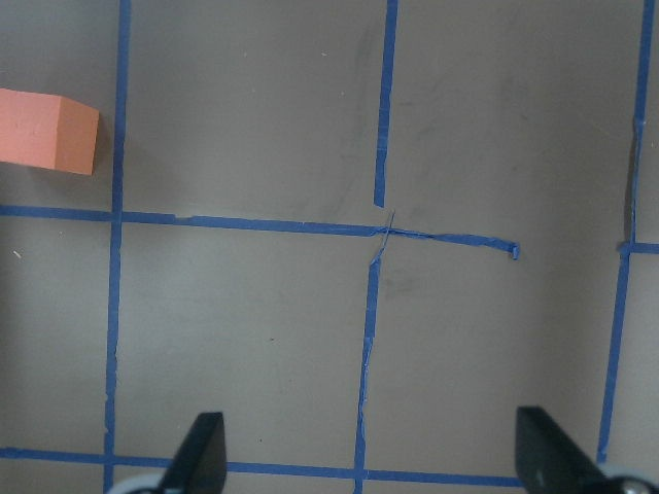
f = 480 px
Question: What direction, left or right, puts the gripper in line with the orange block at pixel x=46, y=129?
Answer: Left.

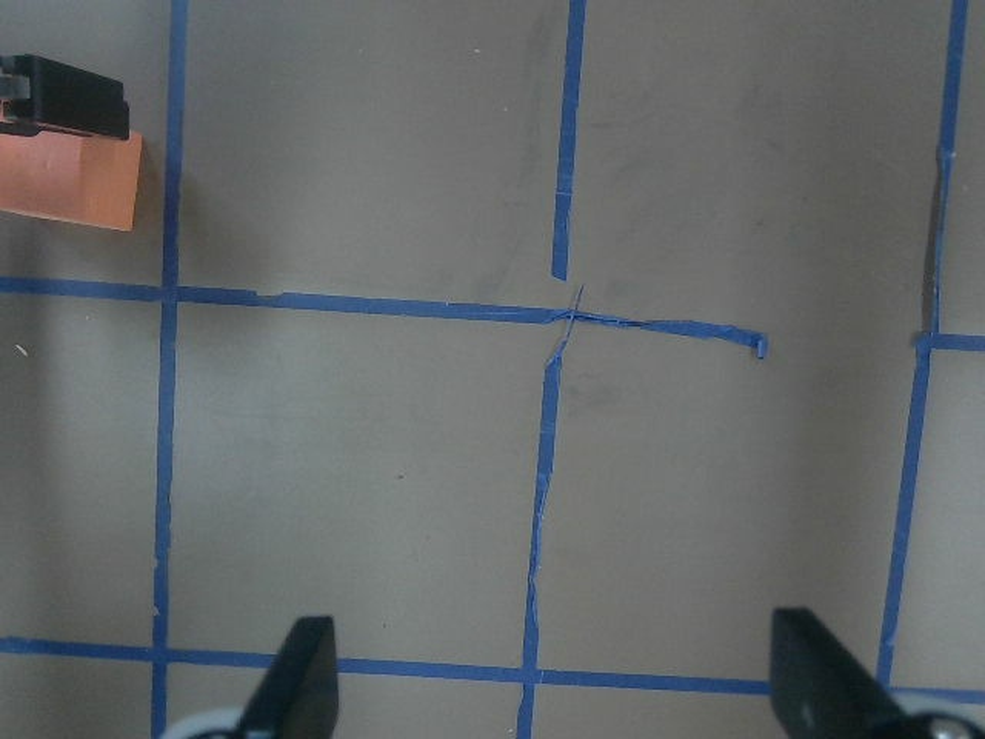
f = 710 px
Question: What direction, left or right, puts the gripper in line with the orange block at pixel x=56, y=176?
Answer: Left.

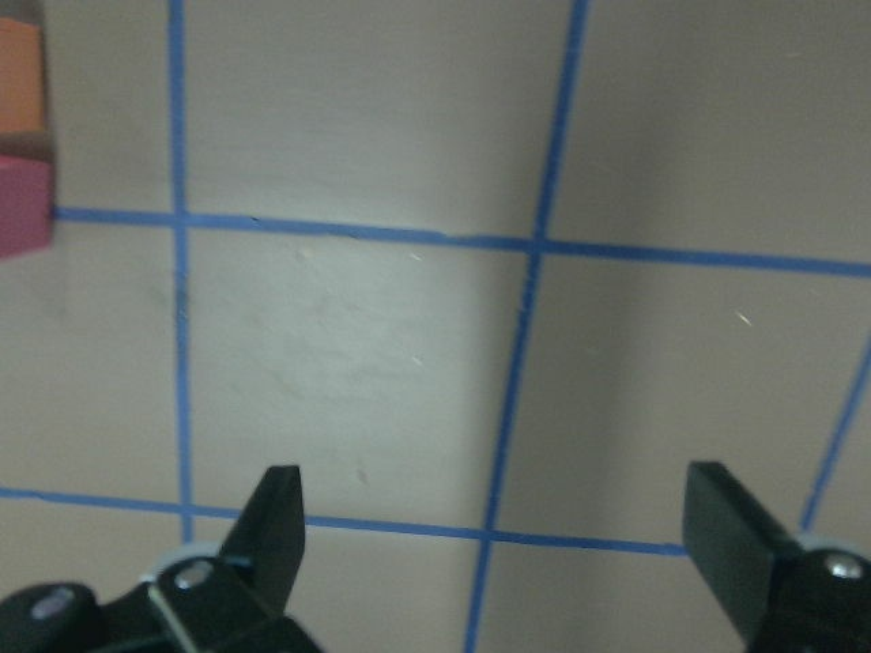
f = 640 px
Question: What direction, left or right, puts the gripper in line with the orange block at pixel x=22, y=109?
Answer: Left.

